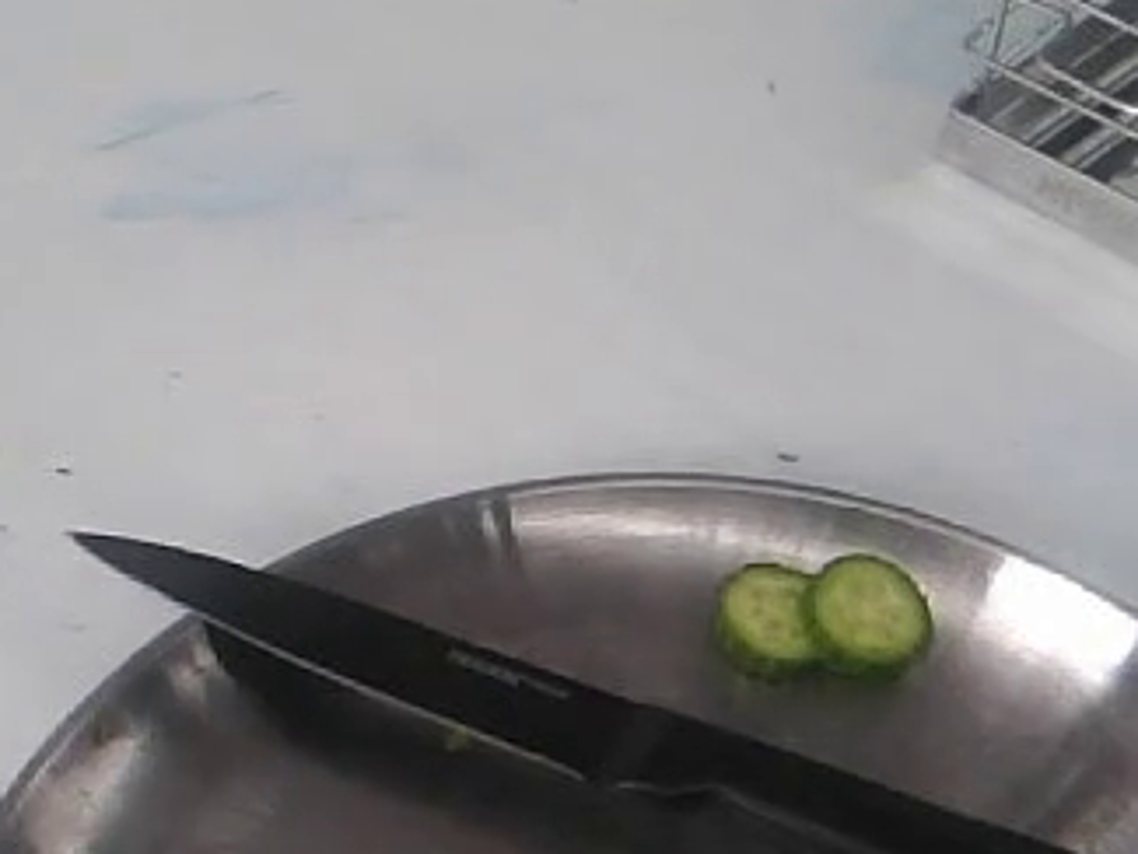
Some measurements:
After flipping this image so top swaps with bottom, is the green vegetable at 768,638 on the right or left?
right
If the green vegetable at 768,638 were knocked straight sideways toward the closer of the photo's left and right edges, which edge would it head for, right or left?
right
